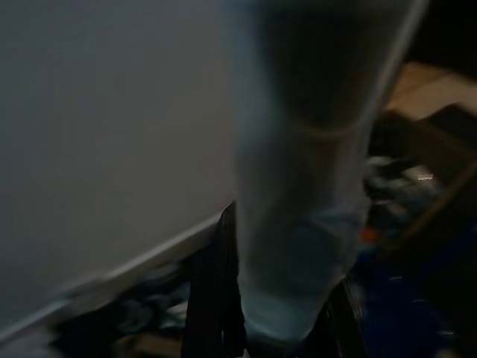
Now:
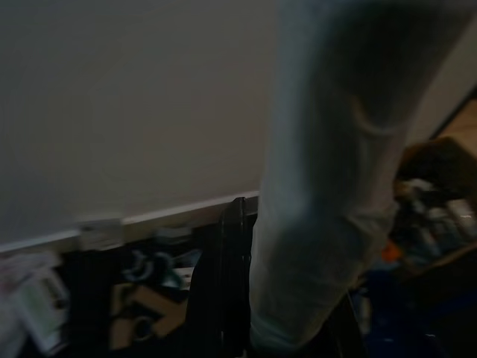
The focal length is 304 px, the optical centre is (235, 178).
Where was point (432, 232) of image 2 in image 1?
[399, 201]
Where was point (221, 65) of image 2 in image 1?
[156, 116]
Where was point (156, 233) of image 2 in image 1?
[143, 277]
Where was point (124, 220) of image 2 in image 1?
[109, 274]
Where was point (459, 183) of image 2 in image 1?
[412, 149]
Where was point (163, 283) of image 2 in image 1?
[162, 326]
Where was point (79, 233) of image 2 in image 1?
[66, 302]
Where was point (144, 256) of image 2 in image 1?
[138, 304]
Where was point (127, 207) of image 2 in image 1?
[108, 264]
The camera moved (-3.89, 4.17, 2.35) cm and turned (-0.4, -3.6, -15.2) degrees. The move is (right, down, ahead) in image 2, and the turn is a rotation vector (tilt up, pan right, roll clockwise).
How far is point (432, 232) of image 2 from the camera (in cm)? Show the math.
Match in image 1: (399, 201)
Lens distortion: too large to triangulate
Estimated depth ≈ 72.7 cm
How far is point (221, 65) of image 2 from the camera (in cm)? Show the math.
Match in image 1: (156, 116)
Lens distortion: small
Corrected for the turn = (156, 116) rotated by (0.4, 3.6, 15.2) degrees = (195, 99)
Shift in y = 99 - 65 = 34 px
Pixels from centre = 99 - 178 = -79 px
Depth = (focal length × move down - pixels from centre × move ahead) / shift = (304 × 4.17 - (-79) × 2.35) / 34 = (1267.68 - (-185.65)) / 34 = 1453.33 / 34 = 42.7 cm
